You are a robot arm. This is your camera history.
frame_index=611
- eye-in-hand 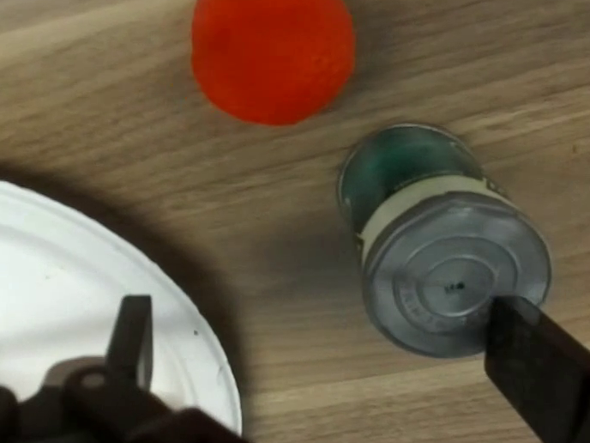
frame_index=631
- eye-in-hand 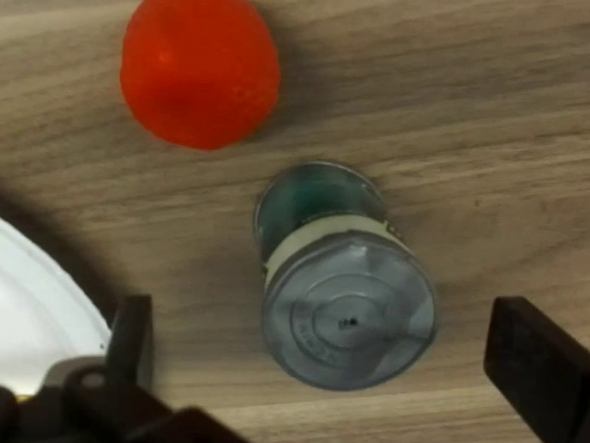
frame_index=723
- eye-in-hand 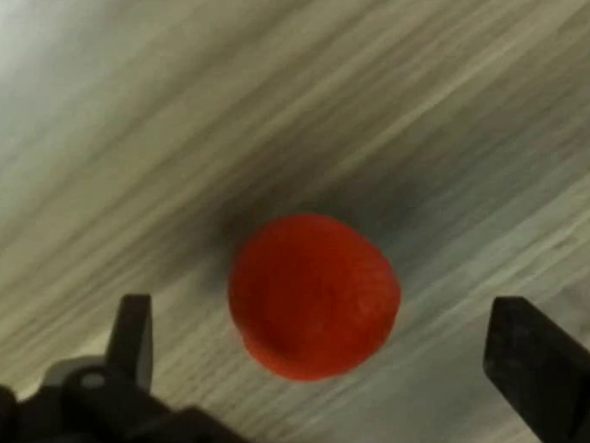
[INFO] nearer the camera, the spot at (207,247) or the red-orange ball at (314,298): The red-orange ball at (314,298)
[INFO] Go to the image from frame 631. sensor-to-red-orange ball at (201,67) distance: 154 millimeters
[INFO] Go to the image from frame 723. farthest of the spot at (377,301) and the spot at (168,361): The spot at (168,361)
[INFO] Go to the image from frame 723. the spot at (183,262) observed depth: 189 millimeters
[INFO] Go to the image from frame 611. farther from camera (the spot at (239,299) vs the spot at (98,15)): The spot at (239,299)
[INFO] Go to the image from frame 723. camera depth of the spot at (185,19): 161 millimeters
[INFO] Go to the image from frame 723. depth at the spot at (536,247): 204 millimeters
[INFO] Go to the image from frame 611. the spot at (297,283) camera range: 236 millimeters
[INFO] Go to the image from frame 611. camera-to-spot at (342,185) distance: 210 millimeters
